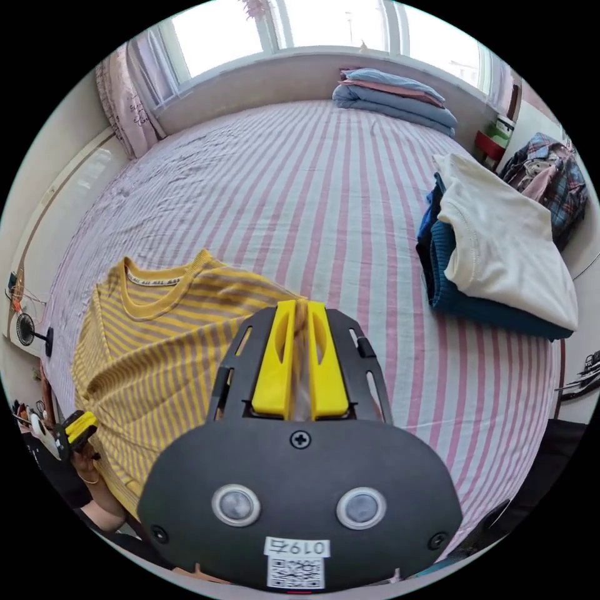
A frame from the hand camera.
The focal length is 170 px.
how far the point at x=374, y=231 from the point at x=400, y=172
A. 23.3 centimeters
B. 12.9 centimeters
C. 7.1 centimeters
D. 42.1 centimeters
A.
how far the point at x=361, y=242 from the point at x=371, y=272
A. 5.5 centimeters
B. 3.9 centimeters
A.
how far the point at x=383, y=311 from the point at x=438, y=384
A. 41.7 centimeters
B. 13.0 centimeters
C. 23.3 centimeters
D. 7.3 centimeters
B.
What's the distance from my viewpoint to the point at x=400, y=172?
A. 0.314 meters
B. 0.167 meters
A.
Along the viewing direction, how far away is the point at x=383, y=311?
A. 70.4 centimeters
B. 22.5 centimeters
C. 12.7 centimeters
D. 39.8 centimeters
B.
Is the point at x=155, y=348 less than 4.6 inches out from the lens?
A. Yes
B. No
B.
